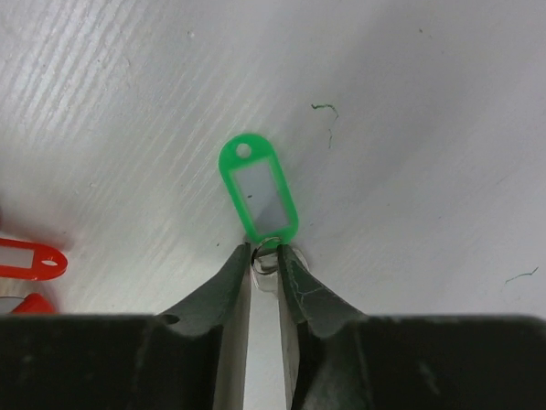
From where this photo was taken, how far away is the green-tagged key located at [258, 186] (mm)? About 140 millimetres
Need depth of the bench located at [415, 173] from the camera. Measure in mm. About 147 millimetres
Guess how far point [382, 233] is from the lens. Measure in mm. About 157 millimetres
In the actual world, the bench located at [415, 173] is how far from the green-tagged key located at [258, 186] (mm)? About 65 millimetres
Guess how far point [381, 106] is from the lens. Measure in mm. About 134 millimetres
